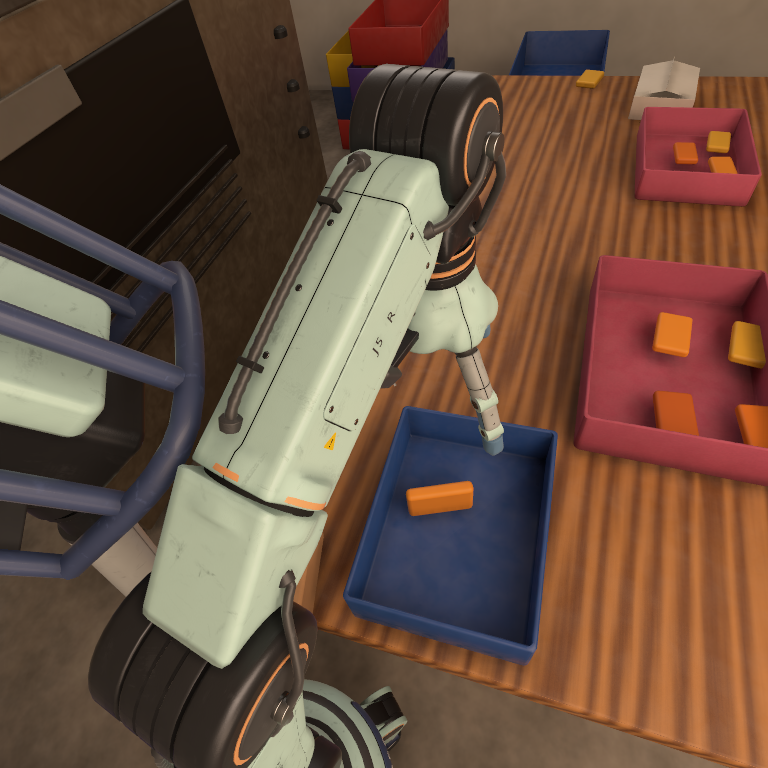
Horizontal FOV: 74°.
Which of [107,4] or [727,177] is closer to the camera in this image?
[107,4]

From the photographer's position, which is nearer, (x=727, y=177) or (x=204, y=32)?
(x=727, y=177)

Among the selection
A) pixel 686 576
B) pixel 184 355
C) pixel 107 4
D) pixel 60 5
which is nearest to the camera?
pixel 184 355

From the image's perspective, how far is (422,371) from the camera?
136.7cm

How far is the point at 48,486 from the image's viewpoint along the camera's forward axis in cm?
27.0

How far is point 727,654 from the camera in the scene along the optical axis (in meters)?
0.888

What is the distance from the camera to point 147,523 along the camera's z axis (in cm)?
198.8

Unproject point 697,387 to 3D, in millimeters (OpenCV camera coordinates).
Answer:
(763, 9, 1228)

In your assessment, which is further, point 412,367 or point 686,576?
point 412,367

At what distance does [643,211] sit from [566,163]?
0.394 metres

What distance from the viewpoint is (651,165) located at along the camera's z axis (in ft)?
6.043

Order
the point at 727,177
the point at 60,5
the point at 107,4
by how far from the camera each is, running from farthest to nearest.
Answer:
the point at 727,177 → the point at 107,4 → the point at 60,5

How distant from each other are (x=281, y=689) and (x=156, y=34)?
77.21 inches

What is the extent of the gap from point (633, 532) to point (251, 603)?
0.992m

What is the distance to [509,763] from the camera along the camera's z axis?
1.441 metres

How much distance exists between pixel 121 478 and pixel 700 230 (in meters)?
2.126

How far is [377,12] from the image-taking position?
3.341 m

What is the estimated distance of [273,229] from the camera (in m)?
2.493

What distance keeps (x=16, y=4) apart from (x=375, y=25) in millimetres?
2739

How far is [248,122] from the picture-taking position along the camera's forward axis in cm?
215.6

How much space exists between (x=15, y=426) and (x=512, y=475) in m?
0.996

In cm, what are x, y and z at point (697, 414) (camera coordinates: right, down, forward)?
(73.4, 7.1, 118.2)

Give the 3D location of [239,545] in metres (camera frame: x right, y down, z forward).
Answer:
(-0.071, 0.079, 0.248)
